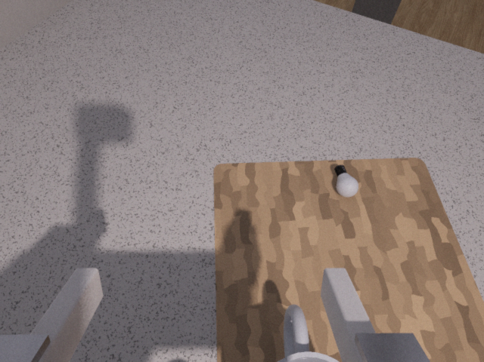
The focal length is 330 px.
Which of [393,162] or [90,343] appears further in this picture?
[393,162]

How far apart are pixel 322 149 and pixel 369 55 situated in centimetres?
20.8

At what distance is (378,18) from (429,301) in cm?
143.8

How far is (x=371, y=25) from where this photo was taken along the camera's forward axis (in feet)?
1.83

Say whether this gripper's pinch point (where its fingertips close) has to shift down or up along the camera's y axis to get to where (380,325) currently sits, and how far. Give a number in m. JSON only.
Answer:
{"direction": "down", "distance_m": 0.085}

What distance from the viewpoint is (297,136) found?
16.73 inches

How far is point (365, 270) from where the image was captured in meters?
0.34

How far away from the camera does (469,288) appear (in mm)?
329

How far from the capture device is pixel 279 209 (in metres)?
0.37

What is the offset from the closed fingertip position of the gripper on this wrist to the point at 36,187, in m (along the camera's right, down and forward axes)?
(-0.216, -0.042, 0.209)

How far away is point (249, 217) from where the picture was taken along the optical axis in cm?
36.2

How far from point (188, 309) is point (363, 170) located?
0.25 meters

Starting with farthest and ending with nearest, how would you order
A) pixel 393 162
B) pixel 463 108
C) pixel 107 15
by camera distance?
pixel 107 15
pixel 463 108
pixel 393 162

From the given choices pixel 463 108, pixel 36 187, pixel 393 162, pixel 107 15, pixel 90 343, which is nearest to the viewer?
pixel 90 343

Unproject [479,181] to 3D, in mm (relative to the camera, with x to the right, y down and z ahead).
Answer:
(284, 0, 398)

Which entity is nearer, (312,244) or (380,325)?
(380,325)

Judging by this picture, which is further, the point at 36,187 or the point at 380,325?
the point at 36,187

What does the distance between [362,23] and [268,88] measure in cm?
23.0

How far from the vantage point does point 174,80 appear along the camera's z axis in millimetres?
471

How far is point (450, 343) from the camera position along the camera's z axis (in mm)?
302

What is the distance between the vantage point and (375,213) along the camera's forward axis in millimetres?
370

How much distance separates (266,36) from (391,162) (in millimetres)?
283

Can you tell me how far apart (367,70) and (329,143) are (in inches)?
6.28

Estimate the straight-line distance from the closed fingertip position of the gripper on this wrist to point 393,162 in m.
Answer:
0.32

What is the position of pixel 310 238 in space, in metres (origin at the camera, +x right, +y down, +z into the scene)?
(0.072, 0.061, 0.351)

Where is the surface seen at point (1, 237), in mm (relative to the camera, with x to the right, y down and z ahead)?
(-247, 58, 342)

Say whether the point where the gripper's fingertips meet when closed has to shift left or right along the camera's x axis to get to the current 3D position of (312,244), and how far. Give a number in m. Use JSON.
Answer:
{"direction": "right", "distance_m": 0.088}
